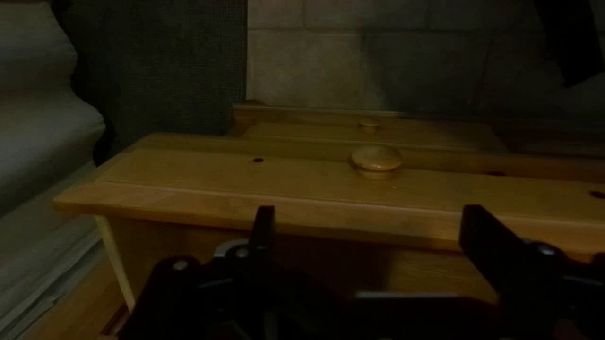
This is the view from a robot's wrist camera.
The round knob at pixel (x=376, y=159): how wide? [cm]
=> The round knob at pixel (x=376, y=159): about 3.9 centimetres.
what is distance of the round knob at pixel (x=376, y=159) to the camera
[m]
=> Approximately 0.289 metres.
